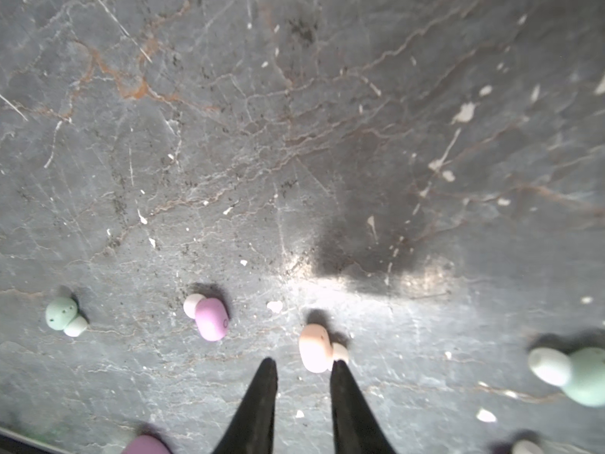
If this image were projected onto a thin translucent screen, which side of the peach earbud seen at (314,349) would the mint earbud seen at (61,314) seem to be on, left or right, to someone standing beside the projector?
left
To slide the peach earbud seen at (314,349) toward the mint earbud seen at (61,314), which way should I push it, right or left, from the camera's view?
left
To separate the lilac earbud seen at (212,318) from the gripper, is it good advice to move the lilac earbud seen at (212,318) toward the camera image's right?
no
